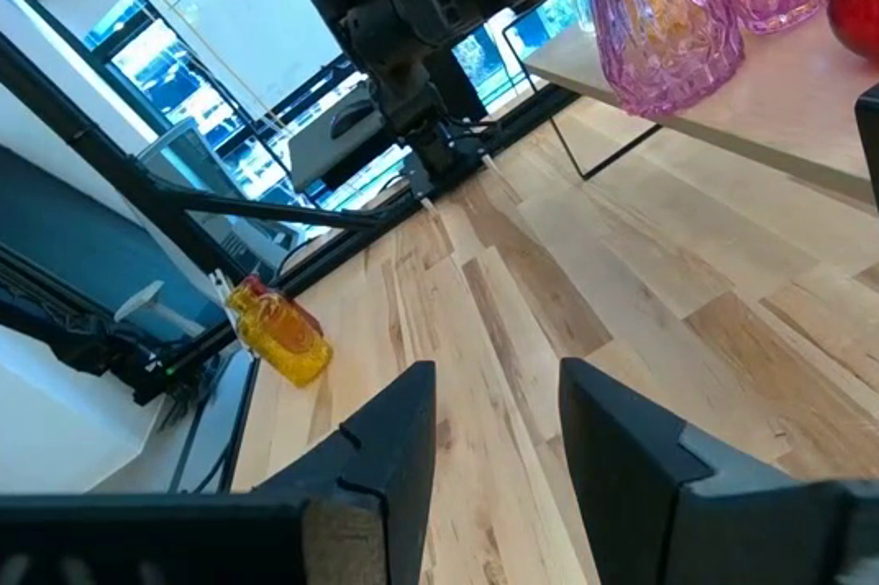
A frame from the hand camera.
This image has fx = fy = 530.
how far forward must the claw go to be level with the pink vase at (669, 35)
about 7.9 in
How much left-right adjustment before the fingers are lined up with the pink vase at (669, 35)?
4.0 in to the right
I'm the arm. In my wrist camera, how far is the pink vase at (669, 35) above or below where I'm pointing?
3.3 in up
